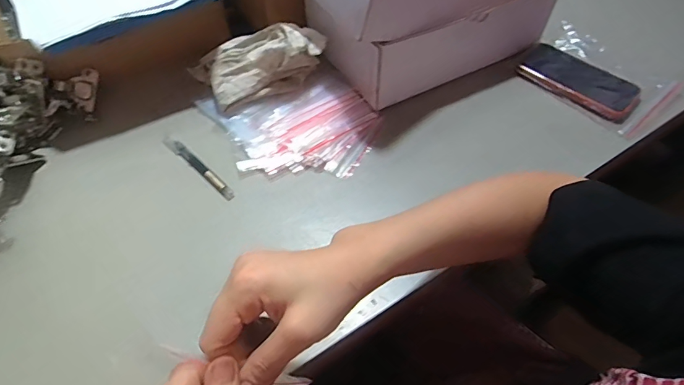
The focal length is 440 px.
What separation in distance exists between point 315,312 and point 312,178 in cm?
27.1

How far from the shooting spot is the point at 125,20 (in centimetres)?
51.7

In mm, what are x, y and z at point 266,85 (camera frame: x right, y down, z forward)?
(-100, -142, 591)

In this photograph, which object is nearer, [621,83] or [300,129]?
[300,129]

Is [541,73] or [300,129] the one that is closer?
[300,129]

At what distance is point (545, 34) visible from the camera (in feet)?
2.222

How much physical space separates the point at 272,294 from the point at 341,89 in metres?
0.388

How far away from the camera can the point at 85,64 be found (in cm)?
59.4

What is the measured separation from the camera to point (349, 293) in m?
0.298

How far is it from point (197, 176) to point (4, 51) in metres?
0.283

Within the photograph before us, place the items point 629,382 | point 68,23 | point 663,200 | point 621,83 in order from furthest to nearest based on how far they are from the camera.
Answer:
point 663,200 > point 621,83 > point 68,23 > point 629,382

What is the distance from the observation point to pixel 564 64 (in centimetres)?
64.3

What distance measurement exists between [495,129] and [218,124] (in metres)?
0.395

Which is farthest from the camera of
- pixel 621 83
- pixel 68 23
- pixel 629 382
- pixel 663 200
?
pixel 663 200

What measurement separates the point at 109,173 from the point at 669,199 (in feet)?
2.616

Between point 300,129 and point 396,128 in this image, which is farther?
point 396,128

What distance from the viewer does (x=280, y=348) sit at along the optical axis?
0.909ft

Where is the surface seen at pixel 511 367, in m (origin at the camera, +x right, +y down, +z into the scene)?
(0.201, 0.206, 0.525)

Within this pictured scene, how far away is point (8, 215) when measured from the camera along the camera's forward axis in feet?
1.640

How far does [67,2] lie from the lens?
532 mm

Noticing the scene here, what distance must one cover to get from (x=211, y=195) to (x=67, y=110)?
0.786 feet

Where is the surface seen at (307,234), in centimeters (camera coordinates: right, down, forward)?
(-3.8, 4.7, 48.8)

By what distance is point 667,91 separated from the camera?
590mm
